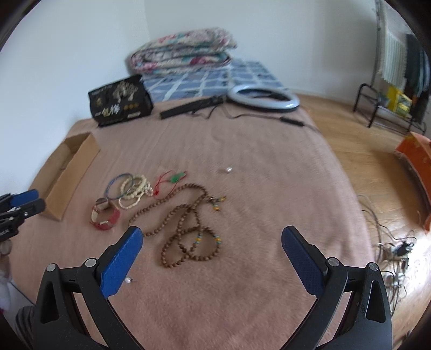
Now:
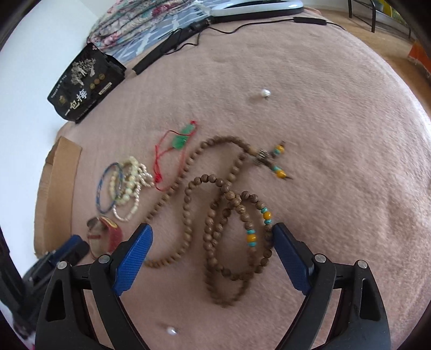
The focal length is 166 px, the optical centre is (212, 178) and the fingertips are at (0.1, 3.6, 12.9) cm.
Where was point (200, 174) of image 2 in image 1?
[179, 198]
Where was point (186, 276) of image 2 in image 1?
[154, 244]
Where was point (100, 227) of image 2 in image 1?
[104, 206]
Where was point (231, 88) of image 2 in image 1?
[213, 160]
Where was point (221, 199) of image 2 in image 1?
[186, 213]
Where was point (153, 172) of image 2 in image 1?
[154, 189]
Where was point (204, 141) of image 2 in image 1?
[187, 183]
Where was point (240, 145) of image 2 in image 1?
[204, 191]
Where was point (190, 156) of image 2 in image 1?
[178, 188]
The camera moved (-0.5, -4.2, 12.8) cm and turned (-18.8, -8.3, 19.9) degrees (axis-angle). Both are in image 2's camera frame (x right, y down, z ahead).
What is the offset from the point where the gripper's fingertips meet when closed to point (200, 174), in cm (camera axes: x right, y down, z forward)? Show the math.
Same point in image 1: (179, 198)
Lens distortion: small
With the camera's turn undone = (179, 198) rotated by (18.8, 8.3, -19.9) degrees = (202, 150)
Shift in y = 150 - 174 = -24 px
Pixels from centre = 150 - 178 = -28 px
Depth = (focal length × move down - pixels from centre × move ahead) / shift = (166 × (-4.2) - (-28) × 12.8) / (-24) = (-697.2 - (-358.4)) / (-24) = -338.8 / (-24) = 14.1 cm
Right of the camera = (x - centre x) × depth / focal length = (200 - 212) × 14.1 / 166 = -1.0 cm
Down from the camera = (y - centre y) × depth / focal length = (174 - 178) × 14.1 / 166 = -0.3 cm
From the fingertips = (right, down, depth) - fingertips = (-1.0, -0.3, 14.1) - (0.1, 3.6, 12.9) = (-1.1, -3.9, 1.2) cm
Would closing now pinch that exact spot? no
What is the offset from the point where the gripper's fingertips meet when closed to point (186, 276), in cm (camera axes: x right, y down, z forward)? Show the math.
Same point in image 1: (154, 244)
Lens distortion: large, but it mostly cancels out here
With the camera's turn undone = (154, 244) rotated by (18.8, 8.3, -19.9) degrees = (197, 196)
Shift in y = 196 - 276 = -80 px
Pixels from centre = 196 - 178 = 18 px
Depth = (focal length × move down - pixels from centre × move ahead) / shift = (166 × (-4.2) - 18 × 12.8) / (-80) = (-697.2 - 230.4) / (-80) = -927.6 / (-80) = 11.6 cm
Right of the camera ≈ -2.1 cm
Down from the camera ≈ 7.8 cm
From the fingertips = (right, down, depth) - fingertips = (-2.1, 7.8, 11.6) - (0.1, 3.6, 12.9) = (-2.2, 4.2, -1.3) cm
Would closing now pinch that exact spot? no
